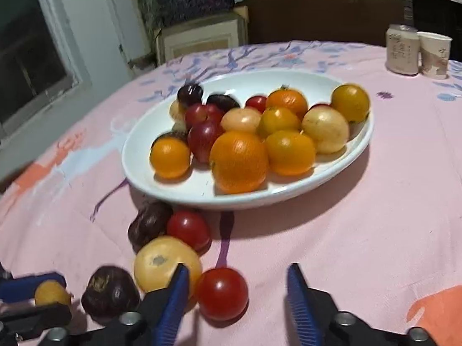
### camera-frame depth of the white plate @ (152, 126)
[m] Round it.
0.29 m.

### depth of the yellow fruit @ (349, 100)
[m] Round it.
0.19 m.

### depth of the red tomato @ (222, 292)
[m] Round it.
0.13 m.

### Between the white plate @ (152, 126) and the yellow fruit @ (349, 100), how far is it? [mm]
That's roughly 223 mm.

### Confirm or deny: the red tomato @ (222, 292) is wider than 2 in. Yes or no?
no

